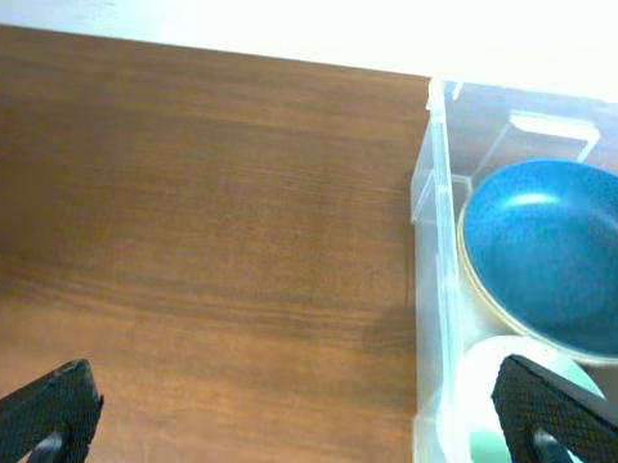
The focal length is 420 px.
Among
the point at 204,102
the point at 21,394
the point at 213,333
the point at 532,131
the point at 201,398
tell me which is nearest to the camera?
the point at 21,394

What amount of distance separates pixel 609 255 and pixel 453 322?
0.27 metres

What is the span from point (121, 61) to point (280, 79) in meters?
0.23

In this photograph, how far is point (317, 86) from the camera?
0.59 meters

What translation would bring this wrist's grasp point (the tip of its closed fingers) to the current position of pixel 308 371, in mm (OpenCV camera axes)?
(2, 90, 276)

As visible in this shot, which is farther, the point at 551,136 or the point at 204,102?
the point at 204,102

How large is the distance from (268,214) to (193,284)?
0.11 metres

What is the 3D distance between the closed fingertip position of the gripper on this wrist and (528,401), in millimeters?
48

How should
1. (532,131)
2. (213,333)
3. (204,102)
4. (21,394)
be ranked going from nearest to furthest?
(21,394)
(213,333)
(532,131)
(204,102)

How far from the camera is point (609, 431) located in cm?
6.3

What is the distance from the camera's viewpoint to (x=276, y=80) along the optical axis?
59.2 centimetres

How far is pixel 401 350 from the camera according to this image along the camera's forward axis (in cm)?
38.8

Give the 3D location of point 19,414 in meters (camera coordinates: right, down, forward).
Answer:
(-0.049, 0.031, 0.069)

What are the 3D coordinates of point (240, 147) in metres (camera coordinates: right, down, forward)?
(-0.085, -0.104, 0.514)

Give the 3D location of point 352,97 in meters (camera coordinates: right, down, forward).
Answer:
(0.060, -0.187, 0.583)

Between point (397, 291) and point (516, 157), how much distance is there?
0.668ft

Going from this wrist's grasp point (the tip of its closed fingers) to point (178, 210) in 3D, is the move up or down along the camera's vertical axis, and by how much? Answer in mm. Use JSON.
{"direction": "up", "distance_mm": 57}

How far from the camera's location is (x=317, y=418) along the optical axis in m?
0.35

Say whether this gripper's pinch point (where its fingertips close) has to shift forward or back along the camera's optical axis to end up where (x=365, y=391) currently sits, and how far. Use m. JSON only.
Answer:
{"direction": "forward", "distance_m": 0.269}

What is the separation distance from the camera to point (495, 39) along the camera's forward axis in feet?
1.87

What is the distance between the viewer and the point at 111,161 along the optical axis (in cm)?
48.5

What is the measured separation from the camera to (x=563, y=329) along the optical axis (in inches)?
15.22

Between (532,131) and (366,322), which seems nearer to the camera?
(366,322)

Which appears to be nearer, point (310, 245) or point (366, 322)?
point (366, 322)

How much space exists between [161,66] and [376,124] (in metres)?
0.32

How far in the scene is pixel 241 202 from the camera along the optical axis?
468 millimetres

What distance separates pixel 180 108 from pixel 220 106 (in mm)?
52
